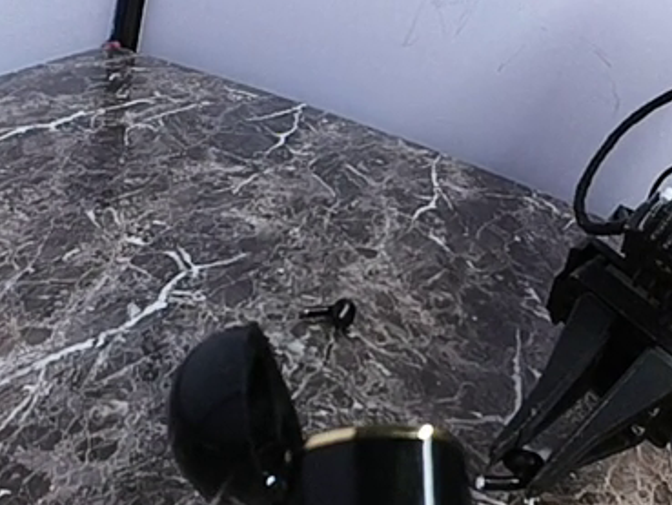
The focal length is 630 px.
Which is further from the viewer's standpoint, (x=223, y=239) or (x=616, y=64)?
(x=616, y=64)

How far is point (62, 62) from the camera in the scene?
2.256 ft

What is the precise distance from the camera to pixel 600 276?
0.840ft

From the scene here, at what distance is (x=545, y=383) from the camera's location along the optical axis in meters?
0.242

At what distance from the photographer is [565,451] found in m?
0.228

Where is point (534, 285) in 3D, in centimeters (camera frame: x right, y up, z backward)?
(16.1, -2.6, -48.8)

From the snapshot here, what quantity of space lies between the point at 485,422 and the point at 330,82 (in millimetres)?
572

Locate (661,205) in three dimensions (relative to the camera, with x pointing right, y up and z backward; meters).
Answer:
(0.109, 0.017, -0.191)

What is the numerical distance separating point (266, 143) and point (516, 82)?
0.323m

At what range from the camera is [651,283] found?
21.8cm

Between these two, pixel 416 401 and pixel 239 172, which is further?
pixel 239 172

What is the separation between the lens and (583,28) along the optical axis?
0.666m

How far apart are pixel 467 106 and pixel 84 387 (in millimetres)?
601

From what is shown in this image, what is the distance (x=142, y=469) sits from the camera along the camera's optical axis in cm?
25.3

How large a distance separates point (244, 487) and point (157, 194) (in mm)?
421

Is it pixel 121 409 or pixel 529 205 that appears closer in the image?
pixel 121 409

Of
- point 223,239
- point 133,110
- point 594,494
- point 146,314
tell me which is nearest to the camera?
point 594,494

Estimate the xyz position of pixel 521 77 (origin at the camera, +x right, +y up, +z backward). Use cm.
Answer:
(22.2, 21.4, -71.6)

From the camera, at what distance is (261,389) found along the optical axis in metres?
0.072

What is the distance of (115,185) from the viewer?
462 millimetres

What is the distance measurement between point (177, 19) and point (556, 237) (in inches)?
23.65

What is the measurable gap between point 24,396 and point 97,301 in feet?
0.277

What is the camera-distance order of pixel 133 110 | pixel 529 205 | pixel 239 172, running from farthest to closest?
pixel 529 205, pixel 133 110, pixel 239 172
